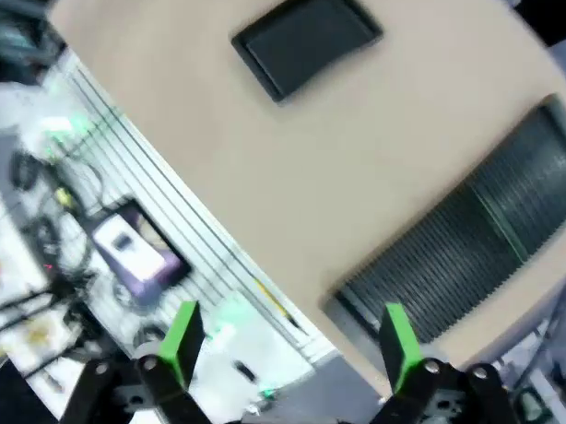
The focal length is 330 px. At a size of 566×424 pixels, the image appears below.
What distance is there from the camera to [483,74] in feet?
1.33

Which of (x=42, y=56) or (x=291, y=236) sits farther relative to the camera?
(x=42, y=56)

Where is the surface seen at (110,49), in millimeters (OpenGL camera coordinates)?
(-342, 324, -537)

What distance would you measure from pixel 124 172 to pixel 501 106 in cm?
77.7

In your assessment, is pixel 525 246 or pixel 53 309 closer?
pixel 525 246

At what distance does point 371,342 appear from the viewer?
0.46m

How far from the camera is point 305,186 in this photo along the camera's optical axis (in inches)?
19.45

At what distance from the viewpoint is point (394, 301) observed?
467 millimetres

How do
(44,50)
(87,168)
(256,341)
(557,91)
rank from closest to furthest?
(557,91) → (256,341) → (87,168) → (44,50)

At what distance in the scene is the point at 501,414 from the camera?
72mm

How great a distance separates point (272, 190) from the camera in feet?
1.66

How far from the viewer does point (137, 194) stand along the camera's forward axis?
0.72 m

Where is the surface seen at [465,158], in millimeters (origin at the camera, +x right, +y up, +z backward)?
(269, 81, -434)

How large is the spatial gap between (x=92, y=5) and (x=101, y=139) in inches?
13.13

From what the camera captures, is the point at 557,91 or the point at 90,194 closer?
the point at 557,91

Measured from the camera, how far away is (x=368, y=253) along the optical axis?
48.8 centimetres

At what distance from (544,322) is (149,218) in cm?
175.6

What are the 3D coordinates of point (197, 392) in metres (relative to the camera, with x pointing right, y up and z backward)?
(-0.219, -0.459, -0.738)

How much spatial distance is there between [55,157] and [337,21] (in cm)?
74.8

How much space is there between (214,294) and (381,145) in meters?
0.48

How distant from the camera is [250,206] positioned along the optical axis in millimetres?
517

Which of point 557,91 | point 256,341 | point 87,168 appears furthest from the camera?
point 87,168

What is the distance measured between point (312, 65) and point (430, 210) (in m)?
0.27
